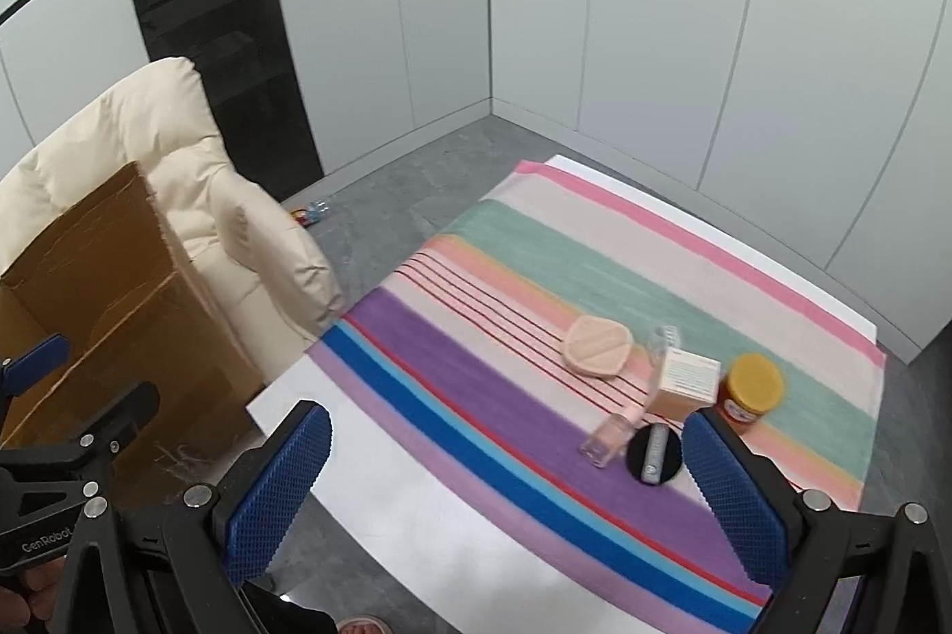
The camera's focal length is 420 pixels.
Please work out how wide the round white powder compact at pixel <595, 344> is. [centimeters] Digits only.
6.3
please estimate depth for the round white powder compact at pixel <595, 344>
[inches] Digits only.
15.4
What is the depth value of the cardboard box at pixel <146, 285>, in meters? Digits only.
0.454
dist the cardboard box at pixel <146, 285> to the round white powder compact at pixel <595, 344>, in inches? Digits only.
24.3
